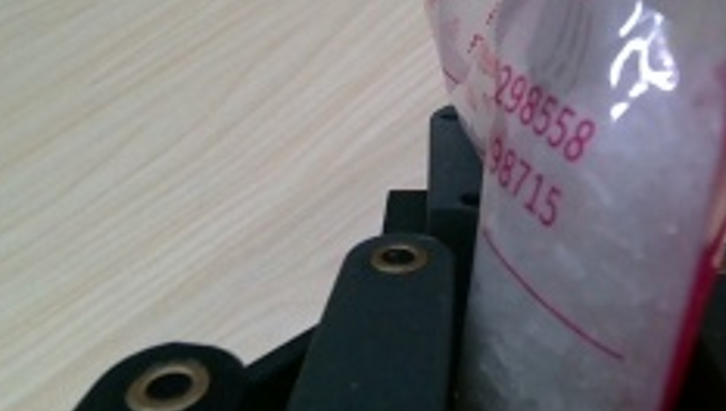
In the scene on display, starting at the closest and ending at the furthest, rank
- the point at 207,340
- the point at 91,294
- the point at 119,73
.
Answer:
the point at 207,340
the point at 91,294
the point at 119,73

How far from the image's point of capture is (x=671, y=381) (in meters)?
0.058

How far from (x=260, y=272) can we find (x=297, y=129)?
64 millimetres

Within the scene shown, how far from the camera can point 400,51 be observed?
0.286 metres

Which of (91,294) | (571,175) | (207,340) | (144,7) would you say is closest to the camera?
(571,175)

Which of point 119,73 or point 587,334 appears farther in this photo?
point 119,73

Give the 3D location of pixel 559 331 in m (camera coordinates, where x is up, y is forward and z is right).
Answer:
(-0.012, 0.061, 0.018)

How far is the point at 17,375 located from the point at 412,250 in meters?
0.214

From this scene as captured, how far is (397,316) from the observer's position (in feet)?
0.231

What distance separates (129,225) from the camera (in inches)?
10.79

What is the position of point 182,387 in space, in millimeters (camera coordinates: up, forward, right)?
(-17, 69, -17)

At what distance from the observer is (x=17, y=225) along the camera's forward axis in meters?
0.292

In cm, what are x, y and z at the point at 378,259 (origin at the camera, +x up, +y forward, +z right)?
(-0.6, 8.0, 0.2)

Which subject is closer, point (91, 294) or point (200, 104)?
point (91, 294)

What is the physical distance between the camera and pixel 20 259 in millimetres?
281

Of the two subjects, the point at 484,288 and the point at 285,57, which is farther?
the point at 285,57

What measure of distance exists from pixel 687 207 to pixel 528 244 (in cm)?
1.5

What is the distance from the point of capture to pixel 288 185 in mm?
263

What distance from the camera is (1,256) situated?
28.5cm

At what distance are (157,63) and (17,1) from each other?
4.92 inches

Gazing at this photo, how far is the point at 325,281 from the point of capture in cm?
23.3

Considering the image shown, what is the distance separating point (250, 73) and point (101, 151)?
0.229 ft
